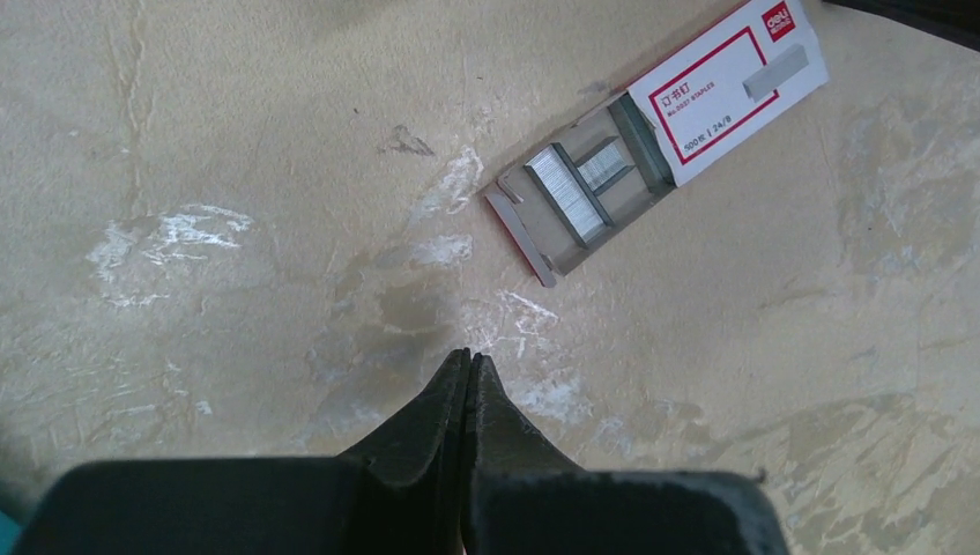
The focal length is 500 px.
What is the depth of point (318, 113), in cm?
14.9
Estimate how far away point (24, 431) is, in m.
0.15
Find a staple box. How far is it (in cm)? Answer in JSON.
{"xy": [660, 128], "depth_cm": 16.5}
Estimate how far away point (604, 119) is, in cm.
16.9
